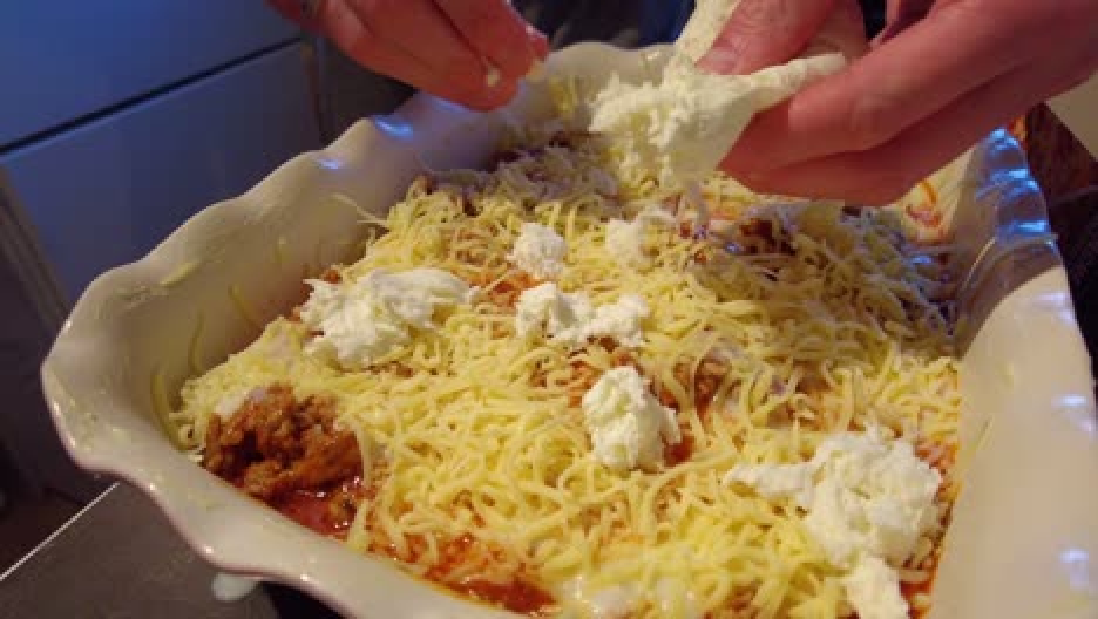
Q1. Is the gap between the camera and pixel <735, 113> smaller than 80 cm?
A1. yes

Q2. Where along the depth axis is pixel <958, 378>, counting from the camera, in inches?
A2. around 15.7 in

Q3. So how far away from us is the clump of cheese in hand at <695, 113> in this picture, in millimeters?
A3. around 371 mm

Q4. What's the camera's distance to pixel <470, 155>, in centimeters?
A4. around 50.3 cm

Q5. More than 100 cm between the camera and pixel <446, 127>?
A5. no

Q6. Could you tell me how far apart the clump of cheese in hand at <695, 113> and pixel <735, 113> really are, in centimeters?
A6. around 1.2 cm

